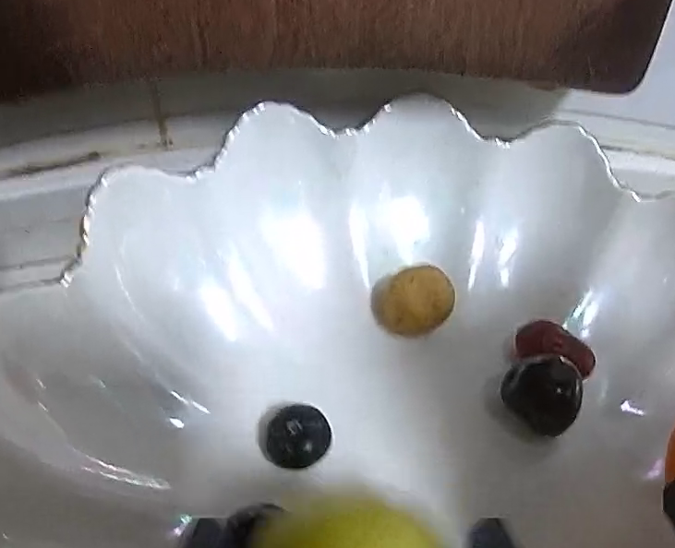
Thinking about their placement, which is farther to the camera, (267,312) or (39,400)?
(267,312)

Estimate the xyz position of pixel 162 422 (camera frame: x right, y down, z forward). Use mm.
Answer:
(-58, 47, 176)

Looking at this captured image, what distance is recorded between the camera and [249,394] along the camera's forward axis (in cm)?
19.3

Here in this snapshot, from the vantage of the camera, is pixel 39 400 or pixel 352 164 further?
pixel 352 164

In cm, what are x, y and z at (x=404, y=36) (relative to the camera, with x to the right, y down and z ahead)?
(2.2, -8.1, 17.8)

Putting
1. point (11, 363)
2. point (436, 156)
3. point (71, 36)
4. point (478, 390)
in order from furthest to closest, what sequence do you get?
point (436, 156) > point (478, 390) > point (71, 36) > point (11, 363)

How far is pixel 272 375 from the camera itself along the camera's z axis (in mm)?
198

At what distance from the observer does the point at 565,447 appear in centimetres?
18.6

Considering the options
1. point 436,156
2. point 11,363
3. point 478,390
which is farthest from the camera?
point 436,156

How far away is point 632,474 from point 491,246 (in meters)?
0.107

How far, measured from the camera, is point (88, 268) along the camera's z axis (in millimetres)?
167

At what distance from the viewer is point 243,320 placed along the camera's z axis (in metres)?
0.202

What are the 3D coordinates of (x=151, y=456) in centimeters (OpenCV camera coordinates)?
(-6.0, 5.6, 16.8)

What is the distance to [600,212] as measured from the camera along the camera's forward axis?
21.5 centimetres

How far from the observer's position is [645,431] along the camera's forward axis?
18.9 cm

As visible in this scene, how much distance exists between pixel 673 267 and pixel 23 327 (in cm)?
23.1

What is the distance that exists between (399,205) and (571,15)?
102mm

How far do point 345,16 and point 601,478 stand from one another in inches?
7.10

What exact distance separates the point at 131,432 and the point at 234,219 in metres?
0.082

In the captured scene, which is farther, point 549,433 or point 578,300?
point 578,300

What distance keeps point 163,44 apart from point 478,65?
10.5 cm

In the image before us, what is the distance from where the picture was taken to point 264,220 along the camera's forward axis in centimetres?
20.9

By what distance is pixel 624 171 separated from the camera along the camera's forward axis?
0.253 metres
